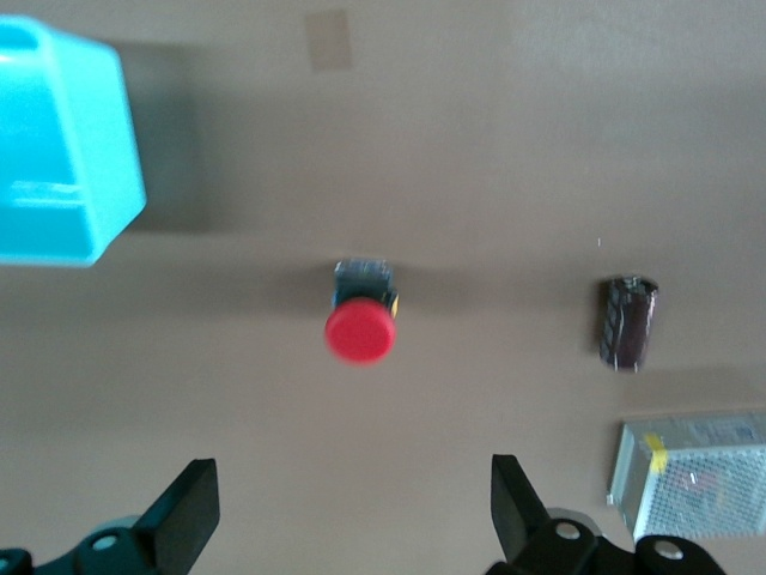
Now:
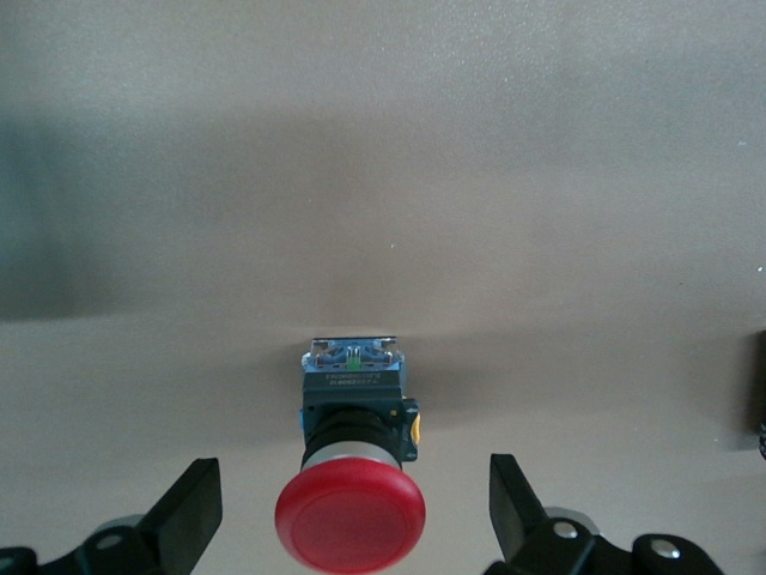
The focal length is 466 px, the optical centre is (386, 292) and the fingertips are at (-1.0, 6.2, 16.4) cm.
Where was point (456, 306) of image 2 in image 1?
[424, 247]
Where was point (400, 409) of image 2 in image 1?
[387, 293]
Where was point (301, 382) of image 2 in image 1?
[333, 282]
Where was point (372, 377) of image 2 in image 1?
[374, 279]
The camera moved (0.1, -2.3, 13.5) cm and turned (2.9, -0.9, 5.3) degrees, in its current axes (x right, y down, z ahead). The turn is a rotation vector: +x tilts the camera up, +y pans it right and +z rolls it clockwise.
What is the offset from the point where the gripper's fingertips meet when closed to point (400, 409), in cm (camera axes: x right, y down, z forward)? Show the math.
In image 1: (387, 293)
Lens distortion: small
With the camera's turn undone = (387, 293) rotated by (-2.9, 0.9, -5.3) degrees = (395, 316)
Shift in y = 316 - 409 = -93 px
Pixels from centre = 316 - 292 = 24 px
Depth = (focal length * move down - pixels from centre * move ahead) / shift = (466 * (-2.3) - 24 * 13.5) / (-93) = (-1071.8 - 324) / (-93) = -1395.8 / (-93) = 15.0 cm
Right of the camera = (x - centre x) * depth / focal length = (400 - 386) * 15.0 / 466 = 0.5 cm
Down from the camera = (y - centre y) * depth / focal length = (409 - 292) * 15.0 / 466 = 3.8 cm
From the fingertips = (right, down, depth) - fingertips = (0.5, 3.8, 15.0) - (-1.0, 6.2, 16.4) = (1.5, -2.4, -1.4) cm
Between the fingers? no
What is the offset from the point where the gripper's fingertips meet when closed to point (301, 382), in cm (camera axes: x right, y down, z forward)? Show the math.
In image 1: (333, 282)
Lens distortion: small
With the camera's turn undone = (333, 282) rotated by (-2.9, 0.9, -5.3) degrees = (341, 310)
Shift in y = 310 - 382 = -72 px
Pixels from centre = 310 - 292 = 18 px
Depth = (focal length * move down - pixels from centre * move ahead) / shift = (466 * (-2.3) - 18 * 13.5) / (-72) = (-1071.8 - 243) / (-72) = -1314.8 / (-72) = 18.3 cm
Right of the camera = (x - centre x) * depth / focal length = (301 - 386) * 18.3 / 466 = -3.3 cm
Down from the camera = (y - centre y) * depth / focal length = (382 - 292) * 18.3 / 466 = 3.5 cm
From the fingertips = (right, down, depth) - fingertips = (-3.3, 3.5, 18.3) - (-1.0, 6.2, 16.4) = (-2.3, -2.7, 1.9) cm
Between the fingers? no
